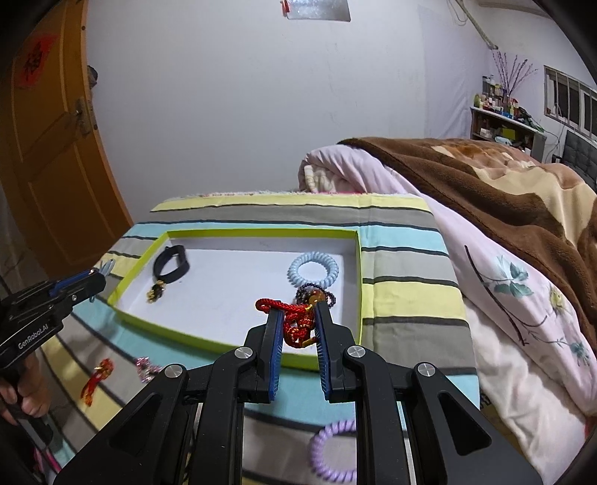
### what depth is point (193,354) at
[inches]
~7.3 in

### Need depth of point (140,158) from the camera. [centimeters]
~100.4 cm

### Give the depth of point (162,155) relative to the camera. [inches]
~41.2 in

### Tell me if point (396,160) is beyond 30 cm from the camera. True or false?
true

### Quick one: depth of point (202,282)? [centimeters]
~25.9 cm

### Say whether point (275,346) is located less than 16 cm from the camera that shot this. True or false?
true

